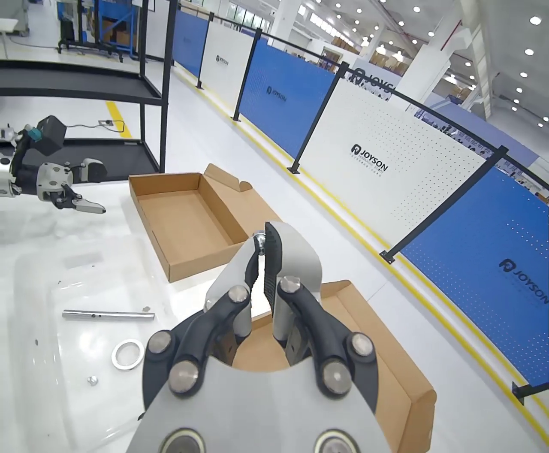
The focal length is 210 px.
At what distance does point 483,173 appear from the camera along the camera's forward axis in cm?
123.8

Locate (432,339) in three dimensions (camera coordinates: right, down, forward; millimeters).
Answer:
(1111, 749, 1357)

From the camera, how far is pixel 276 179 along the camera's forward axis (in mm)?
1965

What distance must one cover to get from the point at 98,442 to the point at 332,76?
239.9 centimetres

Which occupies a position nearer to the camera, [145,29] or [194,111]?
[145,29]

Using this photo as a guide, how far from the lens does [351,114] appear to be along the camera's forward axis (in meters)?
1.766

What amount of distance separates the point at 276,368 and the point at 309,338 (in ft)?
1.314

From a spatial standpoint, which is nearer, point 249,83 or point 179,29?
point 249,83

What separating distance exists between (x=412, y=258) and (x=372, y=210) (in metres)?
0.503

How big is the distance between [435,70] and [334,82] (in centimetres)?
145.9

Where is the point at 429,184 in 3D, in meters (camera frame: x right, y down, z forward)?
(1.207, -0.337, 1.506)

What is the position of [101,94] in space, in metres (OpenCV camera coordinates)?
(-0.552, -0.443, 0.631)

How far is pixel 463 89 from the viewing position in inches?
92.87

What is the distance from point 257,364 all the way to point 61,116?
2398 mm

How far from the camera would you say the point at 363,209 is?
1897mm

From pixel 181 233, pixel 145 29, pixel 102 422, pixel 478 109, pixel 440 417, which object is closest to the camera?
pixel 102 422

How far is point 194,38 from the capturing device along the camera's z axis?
2790 mm

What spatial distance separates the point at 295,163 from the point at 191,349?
2243mm

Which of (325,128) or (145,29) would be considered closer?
(145,29)

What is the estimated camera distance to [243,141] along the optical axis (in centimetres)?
225.3

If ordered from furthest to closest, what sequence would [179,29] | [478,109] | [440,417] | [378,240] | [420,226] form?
[179,29]
[478,109]
[378,240]
[420,226]
[440,417]

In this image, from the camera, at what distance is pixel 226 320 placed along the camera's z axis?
0.078m

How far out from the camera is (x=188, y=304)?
0.433 meters
